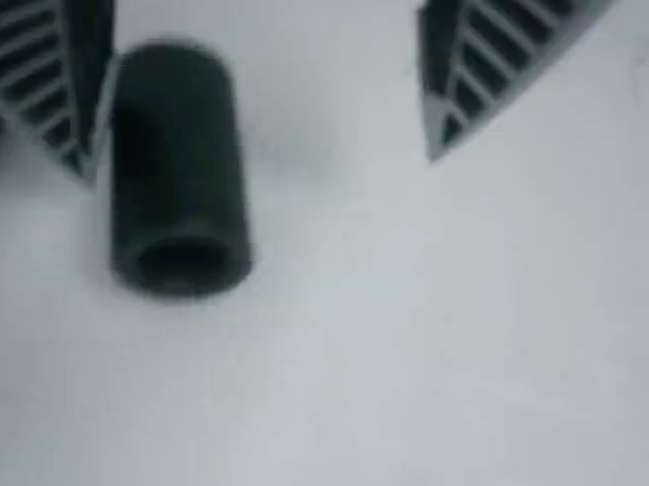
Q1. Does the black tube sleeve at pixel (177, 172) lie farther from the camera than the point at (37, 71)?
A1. yes

